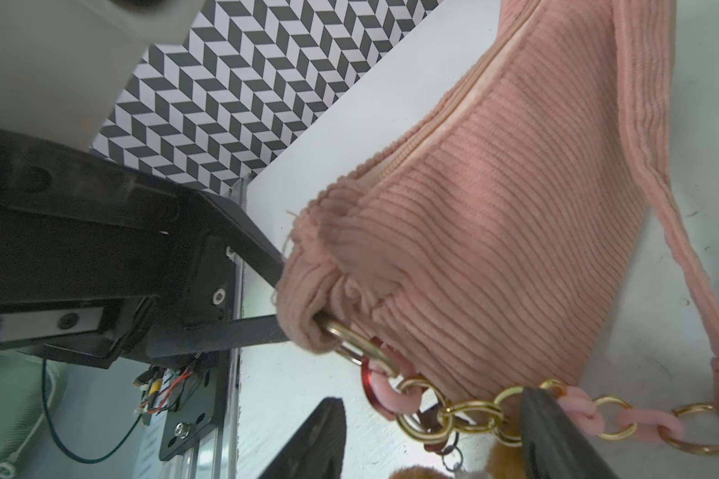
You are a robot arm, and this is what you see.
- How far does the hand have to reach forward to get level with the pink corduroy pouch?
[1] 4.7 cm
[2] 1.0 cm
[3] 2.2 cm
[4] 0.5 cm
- 3
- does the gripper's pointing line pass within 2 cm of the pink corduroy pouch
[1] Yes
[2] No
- 2
